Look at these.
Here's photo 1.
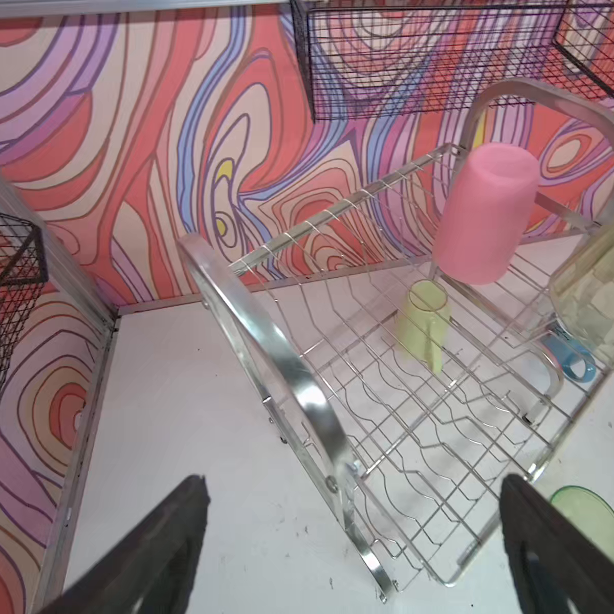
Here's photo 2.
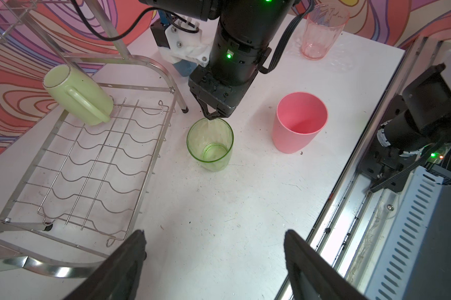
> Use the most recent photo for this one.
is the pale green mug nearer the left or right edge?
left
